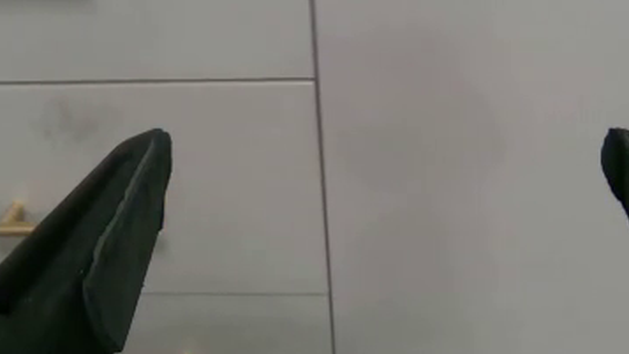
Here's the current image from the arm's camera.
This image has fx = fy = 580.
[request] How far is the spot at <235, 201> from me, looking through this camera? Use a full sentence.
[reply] The spot at <235, 201> has a depth from the camera of 45.5 cm.
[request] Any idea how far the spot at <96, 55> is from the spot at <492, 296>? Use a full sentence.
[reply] The actual distance between the spot at <96, 55> and the spot at <492, 296> is close to 38.5 cm.
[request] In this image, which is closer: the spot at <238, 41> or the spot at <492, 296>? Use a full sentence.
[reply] Comparing the spot at <238, 41> with the spot at <492, 296>, the nearer to the camera is the spot at <238, 41>.
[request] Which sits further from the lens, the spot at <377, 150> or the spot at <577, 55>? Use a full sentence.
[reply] Of the spot at <577, 55> and the spot at <377, 150>, the camera is farther from the spot at <377, 150>.
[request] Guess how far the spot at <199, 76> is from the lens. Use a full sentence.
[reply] The camera's distance to the spot at <199, 76> comes out to 38.4 cm.
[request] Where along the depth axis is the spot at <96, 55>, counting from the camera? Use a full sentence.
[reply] The distance between the lens and the spot at <96, 55> is 37.9 cm.
